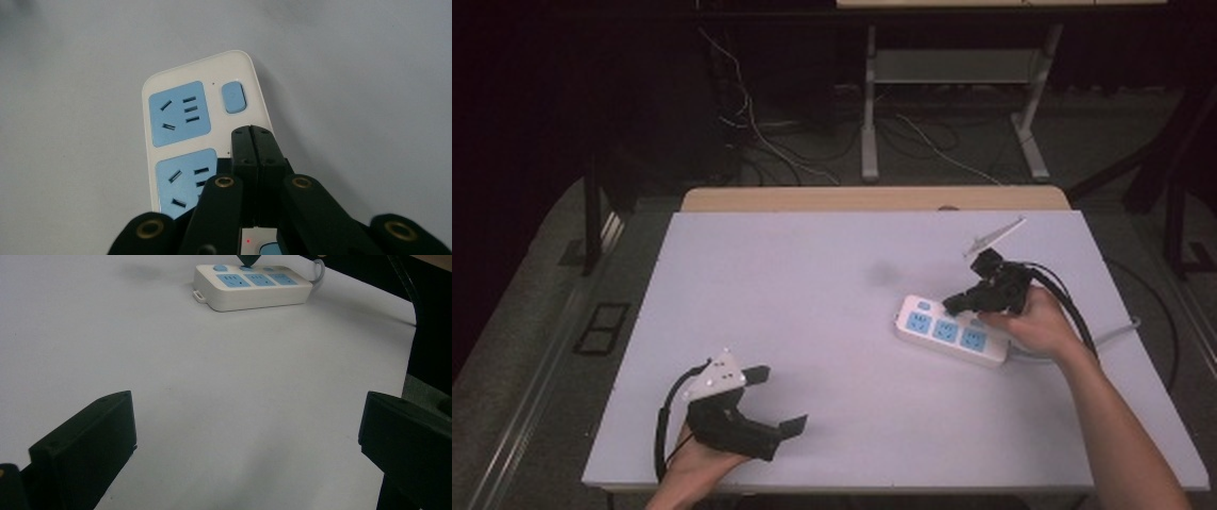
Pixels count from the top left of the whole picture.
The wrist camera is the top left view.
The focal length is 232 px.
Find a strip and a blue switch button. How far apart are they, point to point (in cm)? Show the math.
Strip: at (176, 127), depth ≈ 12.8 cm
Blue switch button: at (232, 96), depth ≈ 12.6 cm
Offset across the image ≈ 3.6 cm
Depth offset = 12.8 − 12.6 = 0.2 cm
Straight-line distance = √(offset across the image² + depth offset²) = √(3.6² + 0.2²) = 3.6 cm
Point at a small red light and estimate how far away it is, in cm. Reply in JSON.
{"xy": [247, 242], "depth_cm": 8.9}
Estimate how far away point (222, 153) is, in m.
0.118
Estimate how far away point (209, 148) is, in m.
0.120
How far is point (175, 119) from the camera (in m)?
0.130
